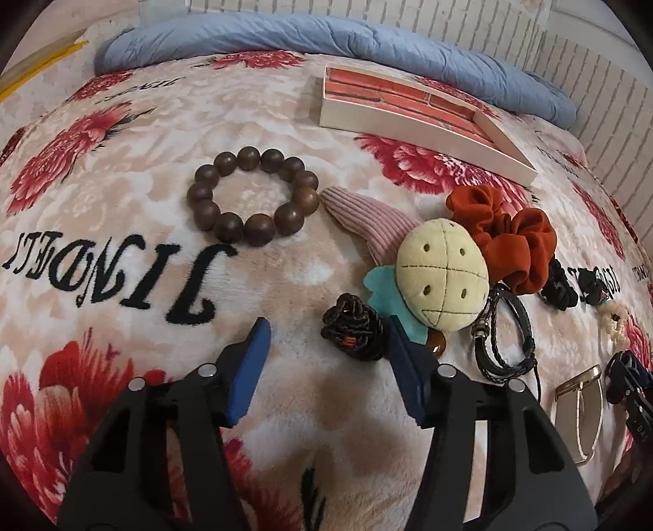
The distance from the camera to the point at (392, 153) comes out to 23.6 cm.
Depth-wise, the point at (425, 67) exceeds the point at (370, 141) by 35.3 cm.
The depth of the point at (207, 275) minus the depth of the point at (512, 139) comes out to -28.1 cm.
